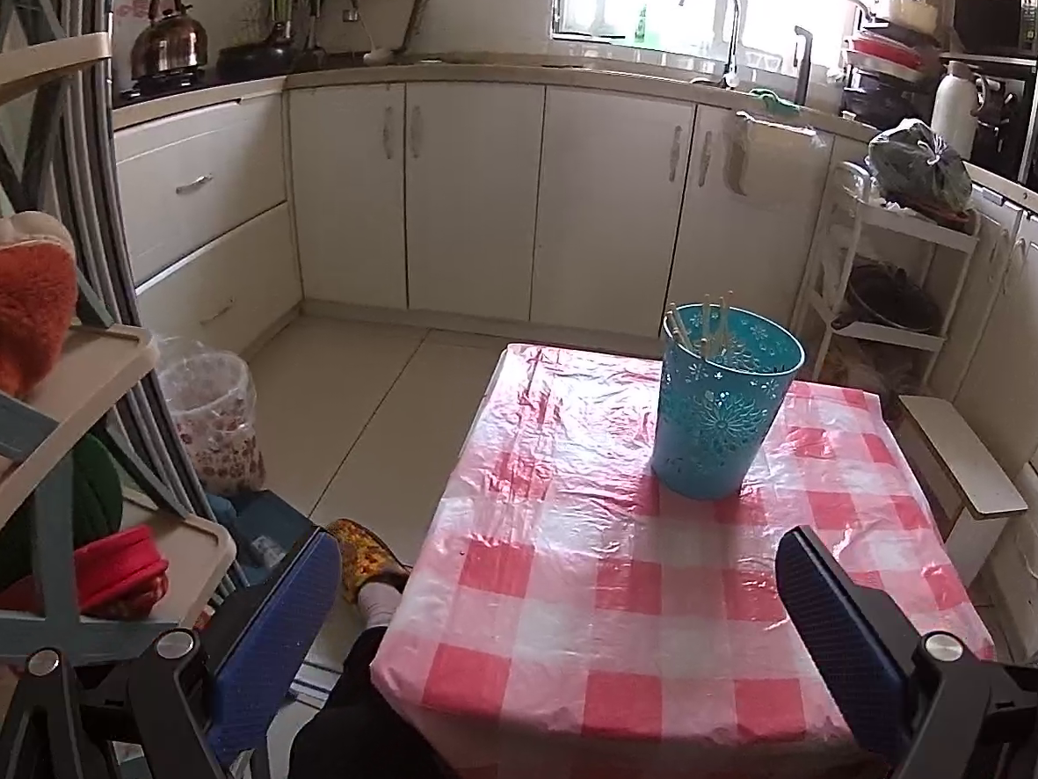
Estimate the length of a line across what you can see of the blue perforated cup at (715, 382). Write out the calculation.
Real span: about 19.5 cm
Endpoints: (664, 484), (751, 312)
Span in pixels = sqrt((751 - 664)^2 + (484 - 312)^2) = 193 px
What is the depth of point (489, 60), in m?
1.558
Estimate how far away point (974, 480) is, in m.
0.798
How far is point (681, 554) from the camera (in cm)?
45.6
